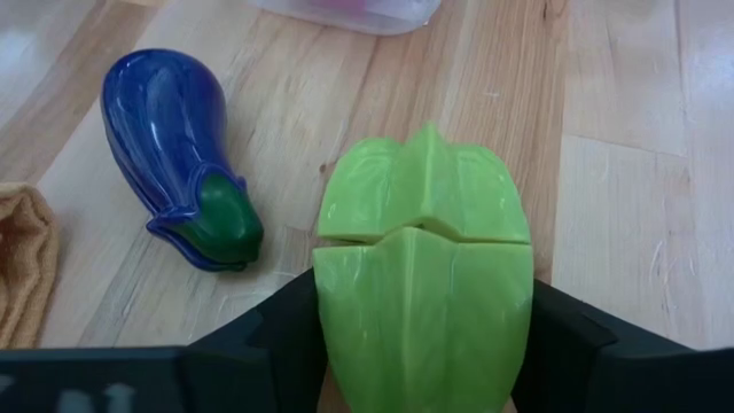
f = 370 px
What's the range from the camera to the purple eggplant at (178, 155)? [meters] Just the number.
0.102
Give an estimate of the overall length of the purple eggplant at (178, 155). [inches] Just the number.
2.8
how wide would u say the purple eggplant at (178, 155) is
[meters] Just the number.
0.028
